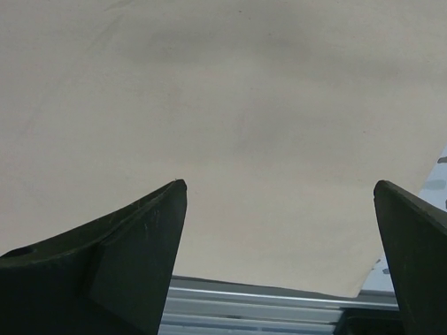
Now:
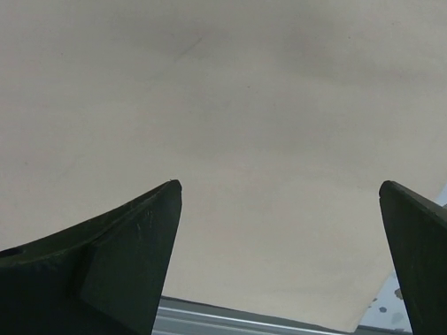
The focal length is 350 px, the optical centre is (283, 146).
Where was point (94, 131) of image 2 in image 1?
[53, 76]
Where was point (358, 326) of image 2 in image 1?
[361, 291]
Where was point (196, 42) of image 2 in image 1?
out of view
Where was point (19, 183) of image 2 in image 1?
out of view
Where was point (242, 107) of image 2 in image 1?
[231, 39]
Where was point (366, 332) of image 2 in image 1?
[370, 297]
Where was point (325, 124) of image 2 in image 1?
[327, 57]
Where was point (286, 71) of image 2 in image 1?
out of view
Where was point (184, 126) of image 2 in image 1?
[163, 66]
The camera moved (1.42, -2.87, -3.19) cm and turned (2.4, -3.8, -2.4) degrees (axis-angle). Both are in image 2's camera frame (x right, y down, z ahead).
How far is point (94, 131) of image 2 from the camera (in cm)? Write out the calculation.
Same point in image 1: (53, 76)
Lens distortion: small
Corrected for the turn = (53, 76) rotated by (-2.4, 3.8, 2.4) degrees = (89, 85)
Parallax in y = 85 − 131 = -46 px
Pixels from centre = 85 − 146 = -61 px
Depth = (focal length × move down − pixels from centre × move ahead) ÷ parallax = (350 × (-2.87) − (-61) × (-3.19)) ÷ (-46) = (-1004.5 − 194.59) ÷ (-46) = -1199.09 ÷ (-46) = 26.1 cm
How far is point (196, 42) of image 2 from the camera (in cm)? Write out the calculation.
Same point in image 1: out of view, so can't triangulate
Depth ≈ 21.9 cm
